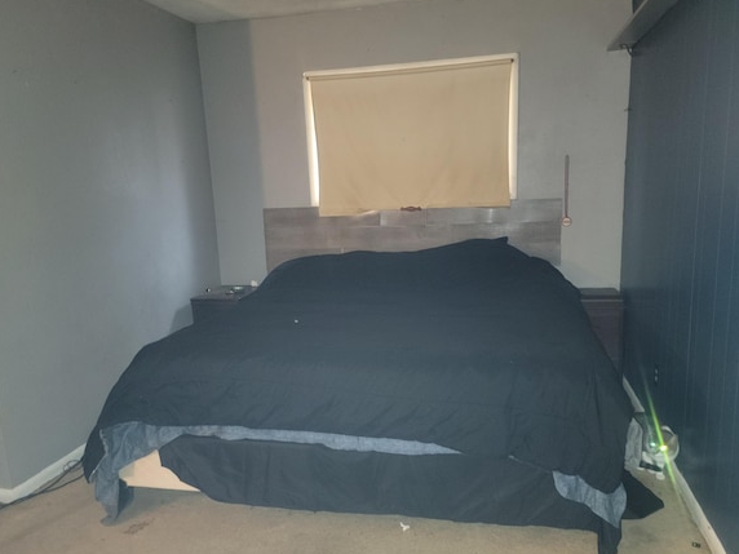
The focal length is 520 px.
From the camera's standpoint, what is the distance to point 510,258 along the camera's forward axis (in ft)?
10.7

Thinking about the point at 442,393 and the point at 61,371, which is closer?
the point at 442,393

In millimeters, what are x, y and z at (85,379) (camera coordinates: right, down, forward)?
(-1474, 530, 2707)

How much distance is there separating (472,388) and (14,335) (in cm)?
198

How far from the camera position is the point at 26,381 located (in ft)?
7.73

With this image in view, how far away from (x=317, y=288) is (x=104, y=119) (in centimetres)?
151

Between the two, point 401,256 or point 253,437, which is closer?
point 253,437

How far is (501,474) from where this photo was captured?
190 cm

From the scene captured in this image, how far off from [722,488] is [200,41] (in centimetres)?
396

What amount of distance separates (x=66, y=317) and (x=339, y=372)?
4.99 feet

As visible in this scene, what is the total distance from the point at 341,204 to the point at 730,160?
2461 millimetres

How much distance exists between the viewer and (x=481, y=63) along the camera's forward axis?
339cm

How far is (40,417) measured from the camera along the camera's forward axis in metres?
2.44

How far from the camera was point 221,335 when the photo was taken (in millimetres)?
2370

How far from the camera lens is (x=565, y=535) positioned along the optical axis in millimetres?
1986

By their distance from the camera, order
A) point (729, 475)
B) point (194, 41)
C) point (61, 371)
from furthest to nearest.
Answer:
point (194, 41), point (61, 371), point (729, 475)

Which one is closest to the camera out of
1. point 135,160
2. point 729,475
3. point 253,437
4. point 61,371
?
point 729,475

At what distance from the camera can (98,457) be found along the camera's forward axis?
209 cm

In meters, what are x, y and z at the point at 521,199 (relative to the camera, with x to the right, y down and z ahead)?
(1.02, -0.52, 3.50)

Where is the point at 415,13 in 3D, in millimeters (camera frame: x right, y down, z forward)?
(302, -1739, 3420)

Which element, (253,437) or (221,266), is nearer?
(253,437)

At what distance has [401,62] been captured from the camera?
138 inches

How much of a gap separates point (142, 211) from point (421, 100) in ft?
6.34
